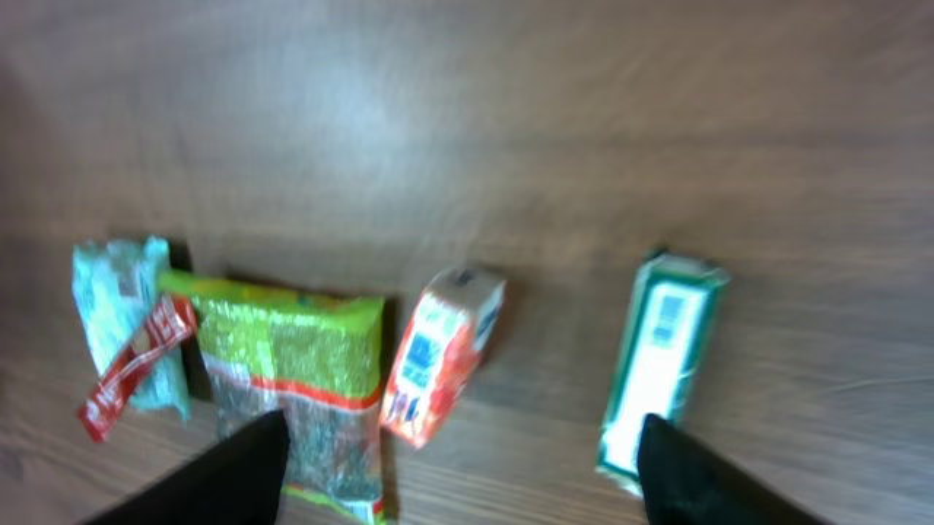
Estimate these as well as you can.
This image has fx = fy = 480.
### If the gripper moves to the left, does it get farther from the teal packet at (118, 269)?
no

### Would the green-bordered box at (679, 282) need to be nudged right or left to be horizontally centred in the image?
left

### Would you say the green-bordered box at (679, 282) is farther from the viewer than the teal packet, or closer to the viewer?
closer

